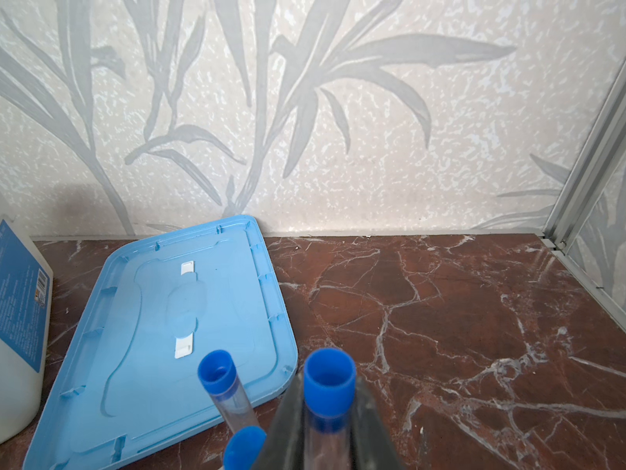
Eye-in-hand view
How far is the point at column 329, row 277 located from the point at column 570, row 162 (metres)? Around 0.416 m.
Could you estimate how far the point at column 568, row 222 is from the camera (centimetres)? Around 41.9 cm.
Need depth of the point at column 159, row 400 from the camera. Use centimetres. Around 27.2 cm.
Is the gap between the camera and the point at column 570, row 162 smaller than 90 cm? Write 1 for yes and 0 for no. 1
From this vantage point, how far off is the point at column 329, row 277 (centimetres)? Around 39.2 cm.
